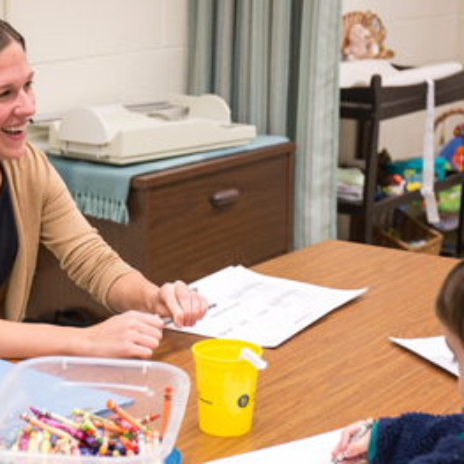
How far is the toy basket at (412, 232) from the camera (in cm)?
378.4
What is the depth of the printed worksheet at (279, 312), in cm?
162.6
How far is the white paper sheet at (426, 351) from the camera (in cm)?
141.5
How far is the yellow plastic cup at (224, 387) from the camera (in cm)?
114.0
